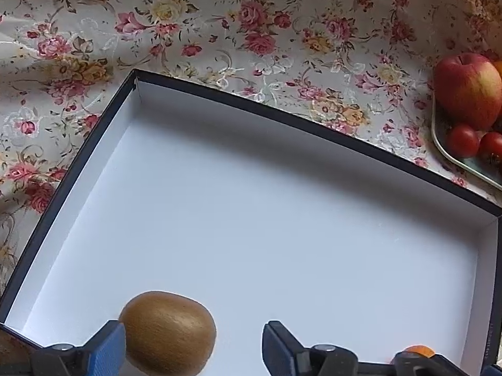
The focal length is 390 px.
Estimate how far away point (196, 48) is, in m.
0.322
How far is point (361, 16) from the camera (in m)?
0.318
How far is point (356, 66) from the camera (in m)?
0.342
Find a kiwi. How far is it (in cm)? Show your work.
Location: (168, 335)
Endpoints: (118, 317), (211, 354)
Size in pixels = sqrt((211 - 118)^2 + (354 - 317)^2) = 100 px
Actual size: about 5.6 cm
Depth = focal length * actual size / size in pixels = 390 * 5.6 / 100 = 21.8 cm
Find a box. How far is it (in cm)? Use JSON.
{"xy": [298, 232], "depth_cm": 26.7}
